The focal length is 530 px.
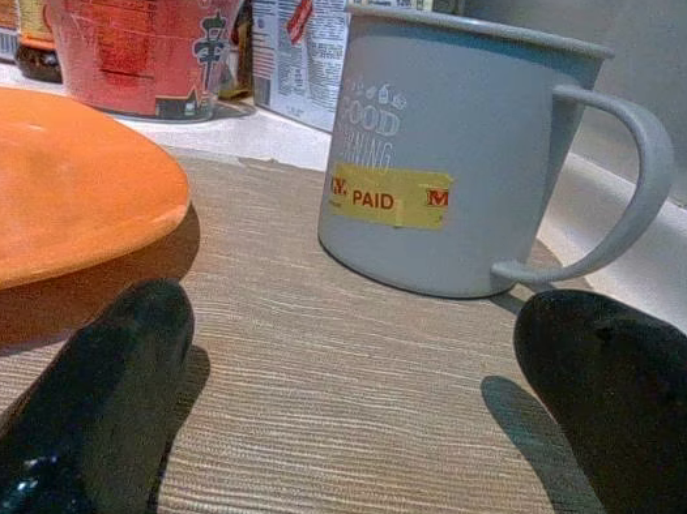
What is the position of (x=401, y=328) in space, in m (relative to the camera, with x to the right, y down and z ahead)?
(0.016, 0.019, 0.140)

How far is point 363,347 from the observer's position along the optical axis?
12.8cm

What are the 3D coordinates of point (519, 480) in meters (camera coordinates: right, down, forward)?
(0.033, 0.042, 0.099)

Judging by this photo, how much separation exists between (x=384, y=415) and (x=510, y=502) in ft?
0.091

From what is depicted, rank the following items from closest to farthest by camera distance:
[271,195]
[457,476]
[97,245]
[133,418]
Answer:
[133,418] < [457,476] < [97,245] < [271,195]

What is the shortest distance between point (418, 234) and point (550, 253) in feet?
0.240

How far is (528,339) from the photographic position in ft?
0.329

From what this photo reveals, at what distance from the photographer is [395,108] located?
0.145 meters

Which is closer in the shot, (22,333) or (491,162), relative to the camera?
(22,333)

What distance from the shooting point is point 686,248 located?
164 mm

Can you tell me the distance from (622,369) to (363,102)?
0.102 metres

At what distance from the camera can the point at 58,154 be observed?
0.674 feet

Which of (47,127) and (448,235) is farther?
(47,127)

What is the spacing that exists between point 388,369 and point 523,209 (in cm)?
7.0

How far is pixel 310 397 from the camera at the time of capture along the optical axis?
108mm

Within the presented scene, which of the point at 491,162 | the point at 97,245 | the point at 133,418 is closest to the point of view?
the point at 133,418

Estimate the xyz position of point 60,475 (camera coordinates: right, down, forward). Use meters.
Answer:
(-0.030, 0.024, 0.055)

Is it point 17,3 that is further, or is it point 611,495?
point 17,3

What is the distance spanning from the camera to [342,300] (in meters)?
0.148

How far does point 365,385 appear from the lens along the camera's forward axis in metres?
0.115

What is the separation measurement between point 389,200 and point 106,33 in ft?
0.756

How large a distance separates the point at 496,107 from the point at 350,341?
0.072 m

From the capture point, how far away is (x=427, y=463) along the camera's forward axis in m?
0.098
